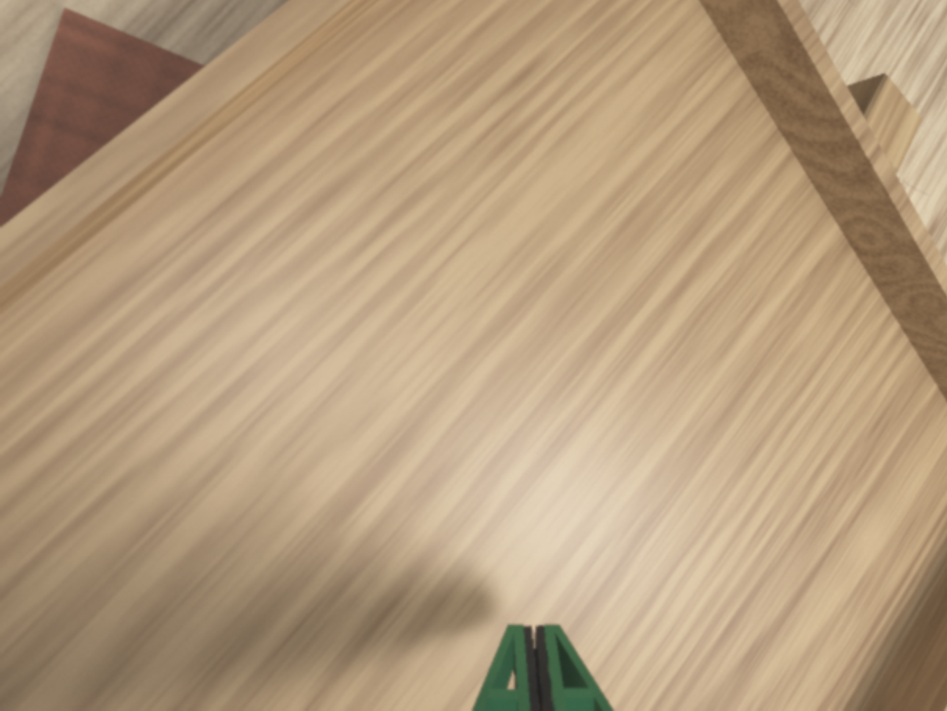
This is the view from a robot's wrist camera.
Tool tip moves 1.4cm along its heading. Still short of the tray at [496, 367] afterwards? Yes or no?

yes

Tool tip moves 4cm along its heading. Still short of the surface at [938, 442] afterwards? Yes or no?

yes

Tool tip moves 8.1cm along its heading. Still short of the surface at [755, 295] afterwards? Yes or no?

no

